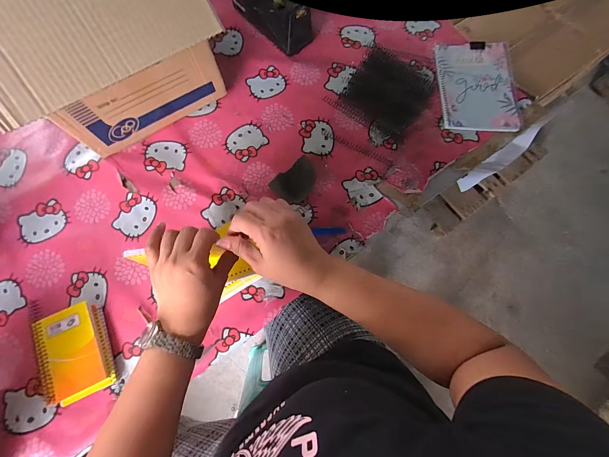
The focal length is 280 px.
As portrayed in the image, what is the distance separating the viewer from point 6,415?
432 millimetres

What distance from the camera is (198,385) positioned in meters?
1.06

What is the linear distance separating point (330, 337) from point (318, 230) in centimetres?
19.3

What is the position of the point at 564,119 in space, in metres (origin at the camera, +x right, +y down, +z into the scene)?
(1.210, -0.505, 1.317)

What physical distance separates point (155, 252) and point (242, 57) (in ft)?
1.68

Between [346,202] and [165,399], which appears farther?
[346,202]

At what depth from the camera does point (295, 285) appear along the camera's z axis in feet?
1.07

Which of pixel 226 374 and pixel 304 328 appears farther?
pixel 226 374

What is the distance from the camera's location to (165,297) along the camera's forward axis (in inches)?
12.26

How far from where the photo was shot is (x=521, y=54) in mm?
730

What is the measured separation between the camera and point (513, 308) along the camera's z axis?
44.77 inches

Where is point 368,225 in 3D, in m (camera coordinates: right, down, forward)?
(0.122, -0.006, 0.536)

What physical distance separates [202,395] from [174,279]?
37.20 inches

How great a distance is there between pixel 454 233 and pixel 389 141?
789 millimetres

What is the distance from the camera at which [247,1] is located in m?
0.61

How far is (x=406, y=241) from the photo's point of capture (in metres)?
1.20

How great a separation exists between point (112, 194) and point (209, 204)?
186 millimetres

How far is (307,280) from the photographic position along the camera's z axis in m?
0.32

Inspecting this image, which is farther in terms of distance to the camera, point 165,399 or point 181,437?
point 181,437

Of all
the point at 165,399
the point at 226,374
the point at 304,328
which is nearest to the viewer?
the point at 165,399

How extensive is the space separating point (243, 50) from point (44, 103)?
1.453ft

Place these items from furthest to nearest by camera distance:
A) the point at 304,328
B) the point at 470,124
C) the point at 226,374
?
the point at 226,374 → the point at 470,124 → the point at 304,328

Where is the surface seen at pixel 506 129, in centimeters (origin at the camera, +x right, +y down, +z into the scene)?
(41.3, -20.2, 57.9)
